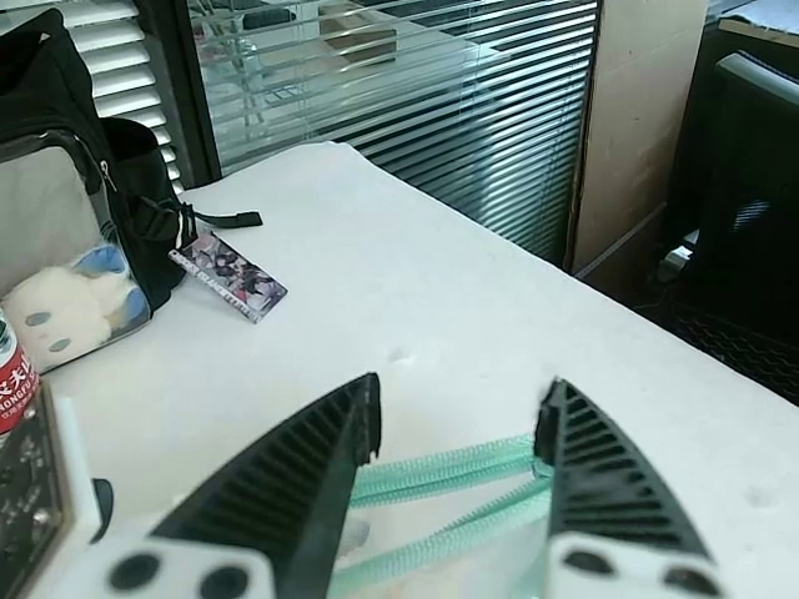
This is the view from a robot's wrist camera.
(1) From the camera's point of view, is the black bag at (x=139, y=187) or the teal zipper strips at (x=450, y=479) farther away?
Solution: the black bag
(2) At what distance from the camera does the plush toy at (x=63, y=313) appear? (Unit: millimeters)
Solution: 422 mm
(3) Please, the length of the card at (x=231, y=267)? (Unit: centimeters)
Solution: 9.6 cm
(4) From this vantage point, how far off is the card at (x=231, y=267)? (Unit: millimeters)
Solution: 518 mm
